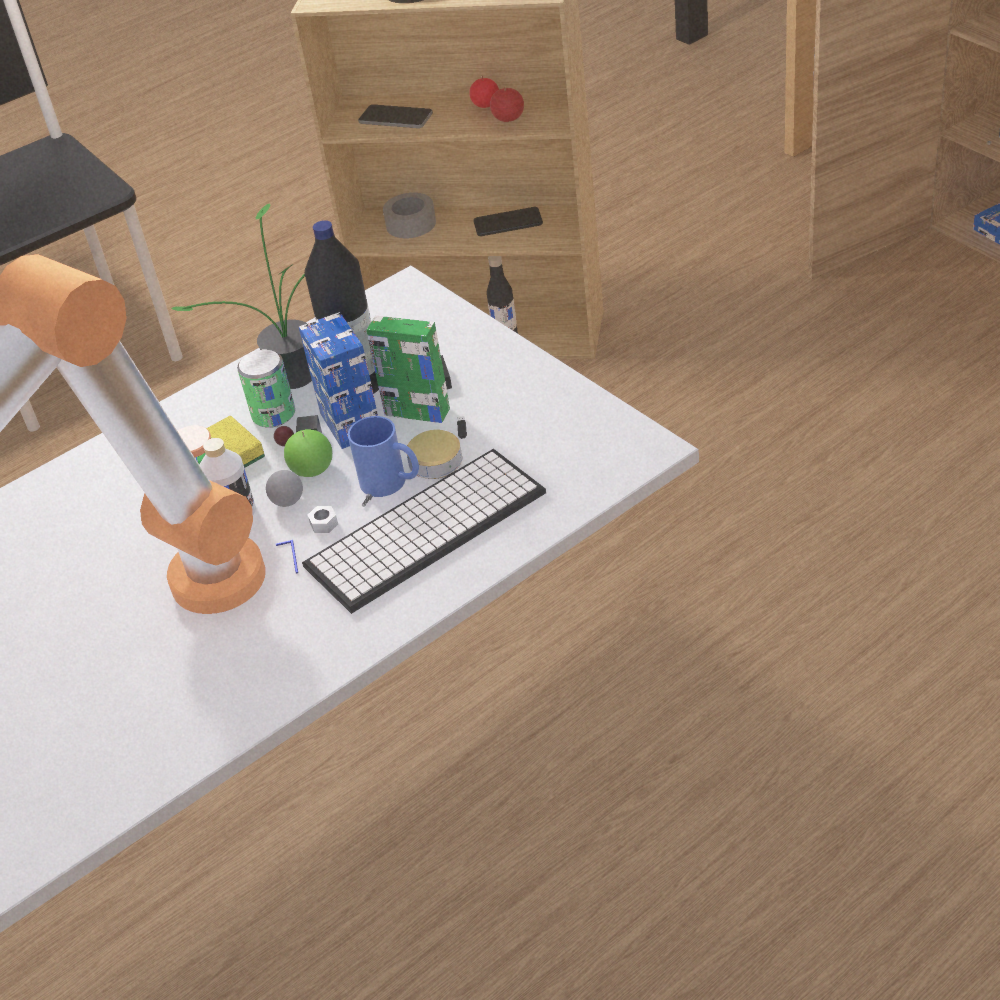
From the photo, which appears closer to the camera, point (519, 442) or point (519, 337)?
point (519, 442)

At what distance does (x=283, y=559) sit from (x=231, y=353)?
1.531 meters

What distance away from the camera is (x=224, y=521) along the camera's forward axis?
2.108 m

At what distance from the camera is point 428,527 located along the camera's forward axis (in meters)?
2.243

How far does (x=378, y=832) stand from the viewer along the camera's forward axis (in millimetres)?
2602

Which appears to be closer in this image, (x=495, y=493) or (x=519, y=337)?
(x=495, y=493)

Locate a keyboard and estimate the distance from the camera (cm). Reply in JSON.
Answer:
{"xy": [422, 530], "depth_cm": 224.0}

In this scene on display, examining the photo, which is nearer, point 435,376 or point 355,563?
point 355,563

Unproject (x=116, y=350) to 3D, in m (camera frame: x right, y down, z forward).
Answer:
(-0.472, -0.184, 1.864)

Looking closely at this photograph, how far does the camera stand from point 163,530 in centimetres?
211.7

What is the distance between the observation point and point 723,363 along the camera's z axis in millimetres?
3436

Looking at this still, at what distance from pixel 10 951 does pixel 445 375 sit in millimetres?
1196

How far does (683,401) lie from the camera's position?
11.003 ft

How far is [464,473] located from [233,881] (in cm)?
82.8

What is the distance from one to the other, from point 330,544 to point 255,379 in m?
0.328

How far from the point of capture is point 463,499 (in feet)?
7.491

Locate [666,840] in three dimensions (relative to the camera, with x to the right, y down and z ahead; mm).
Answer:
(278, 568, 2525)

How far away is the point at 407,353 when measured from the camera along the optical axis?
7.752 ft
